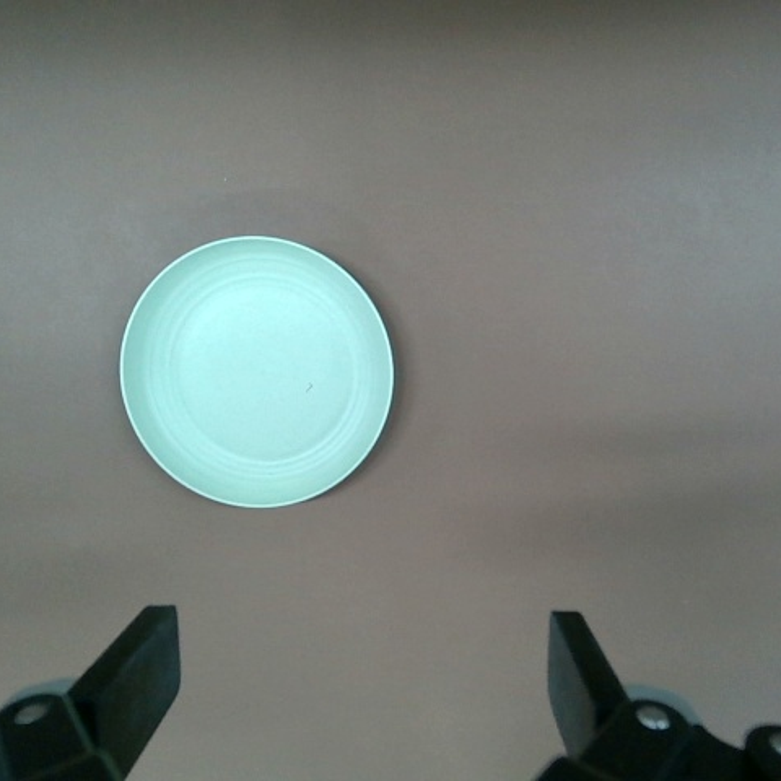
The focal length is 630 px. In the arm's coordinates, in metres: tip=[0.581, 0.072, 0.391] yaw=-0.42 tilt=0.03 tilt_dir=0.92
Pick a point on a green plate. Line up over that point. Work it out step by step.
Green plate: pixel (259, 373)
Going straight down, the gripper lands at: (391, 421)
Gap right in the picture ≈ -0.114 m
Gap up in the picture ≈ 0.043 m
Picture right, in the arm's axes = (cos(yaw), sin(yaw)) = (cos(-0.42), sin(-0.42)) = (0.913, -0.408)
Picture up, in the arm's axes = (-sin(yaw), cos(yaw)) = (0.408, 0.913)
Move = gap right × picture right + gap up × picture up = -0.114 × (0.913, -0.408) + 0.043 × (0.408, 0.913) = (-0.087, 0.086) m
Goal = tip + move = (0.581, 0.072) + (-0.087, 0.086) = (0.494, 0.158) m
Length of the move = √((-0.087)² + 0.086²) = 0.122 m
Already lined up (within 0.02 m)? 0.122 ≥ 0.02, so no
